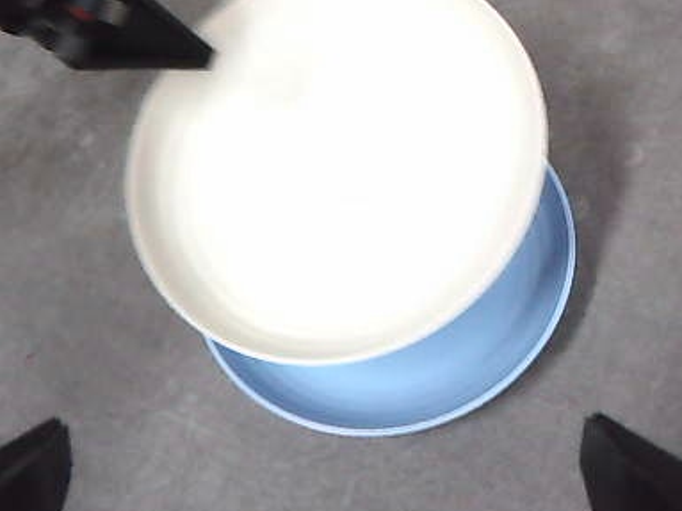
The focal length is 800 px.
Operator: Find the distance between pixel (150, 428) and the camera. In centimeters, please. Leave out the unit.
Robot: 42.4
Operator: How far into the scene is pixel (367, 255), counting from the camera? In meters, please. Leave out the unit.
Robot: 0.365
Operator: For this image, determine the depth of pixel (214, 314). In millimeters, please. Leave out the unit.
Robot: 361
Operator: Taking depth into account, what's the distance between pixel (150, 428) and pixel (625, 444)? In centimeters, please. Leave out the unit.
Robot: 35.0
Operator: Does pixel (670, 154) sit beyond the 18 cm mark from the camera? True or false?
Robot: true
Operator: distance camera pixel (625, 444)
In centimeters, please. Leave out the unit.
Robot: 11.0
